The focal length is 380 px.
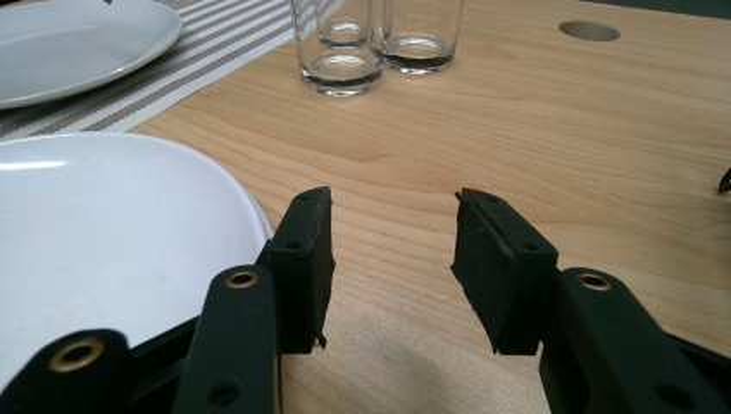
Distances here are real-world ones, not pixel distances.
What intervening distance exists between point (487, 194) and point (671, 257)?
0.372 ft

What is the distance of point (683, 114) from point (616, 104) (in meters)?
0.04

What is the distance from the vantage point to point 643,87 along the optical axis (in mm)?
256

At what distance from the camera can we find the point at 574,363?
6.2 centimetres

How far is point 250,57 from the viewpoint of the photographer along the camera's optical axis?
295mm

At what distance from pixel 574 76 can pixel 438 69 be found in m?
0.10

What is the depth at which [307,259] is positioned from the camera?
0.236ft

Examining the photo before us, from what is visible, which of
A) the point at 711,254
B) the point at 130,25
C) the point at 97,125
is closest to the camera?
the point at 711,254

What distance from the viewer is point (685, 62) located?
282mm

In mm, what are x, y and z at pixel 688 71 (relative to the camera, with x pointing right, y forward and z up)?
(238, 273, 99)

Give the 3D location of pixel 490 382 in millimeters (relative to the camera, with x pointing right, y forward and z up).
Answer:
(40, 119, -56)

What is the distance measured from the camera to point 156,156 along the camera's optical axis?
171mm

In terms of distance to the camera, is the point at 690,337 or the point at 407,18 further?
the point at 407,18

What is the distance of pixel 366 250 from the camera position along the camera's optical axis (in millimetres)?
157

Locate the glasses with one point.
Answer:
(345, 52)

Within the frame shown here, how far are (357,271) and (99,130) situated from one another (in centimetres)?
18.8

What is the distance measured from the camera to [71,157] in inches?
6.91

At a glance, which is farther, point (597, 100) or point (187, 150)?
point (597, 100)
